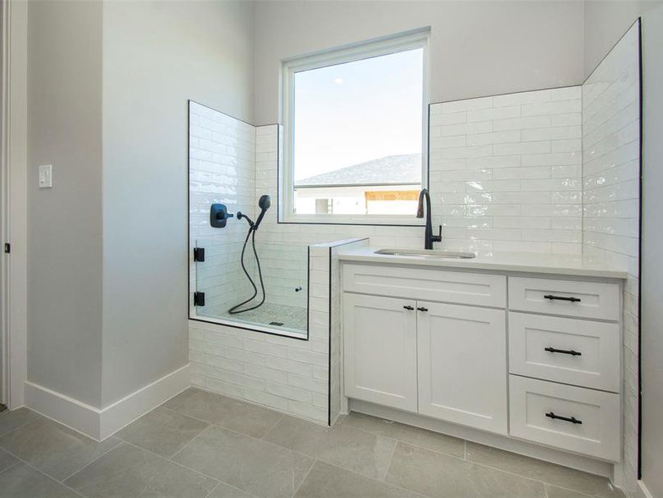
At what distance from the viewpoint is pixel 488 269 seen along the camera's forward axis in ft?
5.01

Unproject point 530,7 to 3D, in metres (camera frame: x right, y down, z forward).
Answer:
(1.21, -1.47, 1.98)

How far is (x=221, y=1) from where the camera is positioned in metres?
2.42

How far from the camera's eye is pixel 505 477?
140cm

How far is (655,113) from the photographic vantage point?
118 centimetres

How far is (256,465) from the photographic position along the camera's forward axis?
1468 millimetres

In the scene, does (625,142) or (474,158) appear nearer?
(625,142)

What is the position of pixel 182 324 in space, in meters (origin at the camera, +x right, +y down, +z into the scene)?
(-0.98, 0.49, 2.13)

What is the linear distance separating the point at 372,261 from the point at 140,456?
145 cm

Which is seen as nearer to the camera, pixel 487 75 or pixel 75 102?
pixel 75 102

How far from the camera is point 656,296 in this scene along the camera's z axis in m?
1.17

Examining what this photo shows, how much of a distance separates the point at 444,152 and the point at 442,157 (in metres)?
0.04

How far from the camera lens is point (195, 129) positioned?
2.17 m

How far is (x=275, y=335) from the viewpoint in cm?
192

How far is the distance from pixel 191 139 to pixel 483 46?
6.50 ft

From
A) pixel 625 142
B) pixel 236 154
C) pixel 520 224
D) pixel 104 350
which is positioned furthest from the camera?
pixel 236 154

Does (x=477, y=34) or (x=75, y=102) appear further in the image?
(x=477, y=34)

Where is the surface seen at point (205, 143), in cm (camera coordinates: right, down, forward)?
(-88, -74, 227)

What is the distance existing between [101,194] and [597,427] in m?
2.51

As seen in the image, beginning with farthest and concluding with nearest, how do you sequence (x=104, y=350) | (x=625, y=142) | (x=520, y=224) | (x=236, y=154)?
(x=236, y=154) > (x=520, y=224) > (x=104, y=350) > (x=625, y=142)

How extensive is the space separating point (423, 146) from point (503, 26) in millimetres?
836

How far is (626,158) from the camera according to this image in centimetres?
137

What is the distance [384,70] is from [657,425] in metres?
2.49
